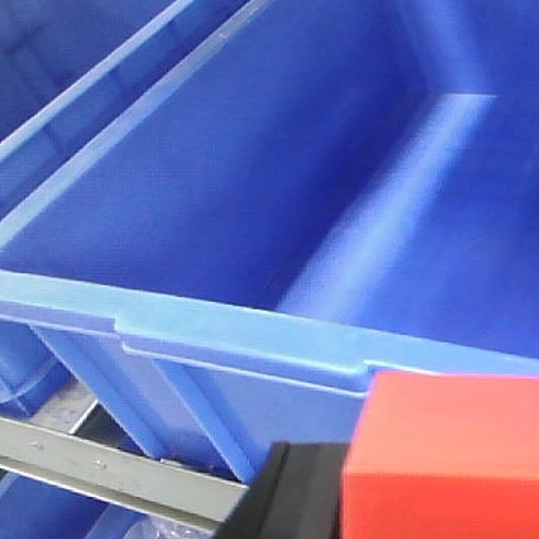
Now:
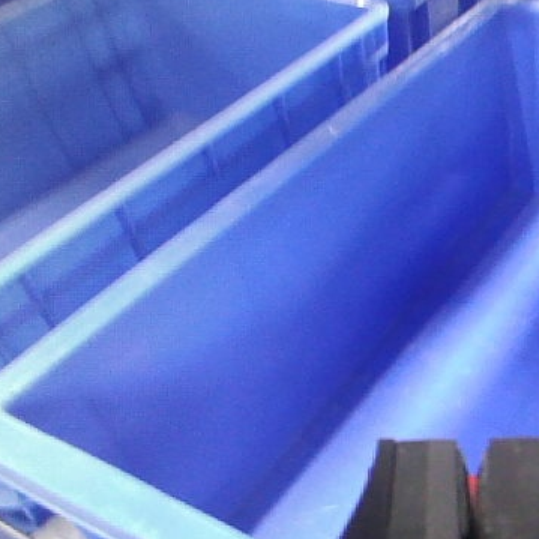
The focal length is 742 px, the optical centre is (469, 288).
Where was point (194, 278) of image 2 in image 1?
[124, 162]
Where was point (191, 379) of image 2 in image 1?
[139, 251]
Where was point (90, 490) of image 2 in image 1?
[67, 300]
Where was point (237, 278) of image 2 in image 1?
[162, 163]
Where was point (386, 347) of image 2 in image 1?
[313, 232]
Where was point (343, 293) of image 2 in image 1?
[262, 182]
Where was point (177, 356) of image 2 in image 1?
[123, 230]
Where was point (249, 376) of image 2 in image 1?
[191, 252]
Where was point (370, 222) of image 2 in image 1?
[275, 118]
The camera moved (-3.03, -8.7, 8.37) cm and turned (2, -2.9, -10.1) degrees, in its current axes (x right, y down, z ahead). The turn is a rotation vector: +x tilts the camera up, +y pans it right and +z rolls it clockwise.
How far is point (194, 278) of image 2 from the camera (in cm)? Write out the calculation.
In image 1: (124, 162)
Lens distortion: small
Corrected for the turn = (124, 162) rotated by (-2, 2.9, 10.1) degrees = (195, 137)
Shift in y = 137 − 278 = -141 px
Pixels from centre = 137 − 288 = -151 px
Depth = (focal length × move down − pixels from centre × move ahead) / shift = (742 × (-8.7) − (-151) × 8.37) / (-141) = (-6455.4 − (-1263.87)) / (-141) = -5191.53 / (-141) = 36.8 cm
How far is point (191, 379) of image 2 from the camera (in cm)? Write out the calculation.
In image 1: (139, 251)
Lens distortion: small
Corrected for the turn = (139, 251) rotated by (-2, 2.9, 10.1) degrees = (193, 225)
Shift in y = 225 − 379 = -154 px
Pixels from centre = 225 − 288 = -63 px
Depth = (focal length × move down − pixels from centre × move ahead) / shift = (742 × (-8.7) − (-63) × 8.37) / (-154) = (-6455.4 − (-527.31)) / (-154) = -5928.09 / (-154) = 38.5 cm
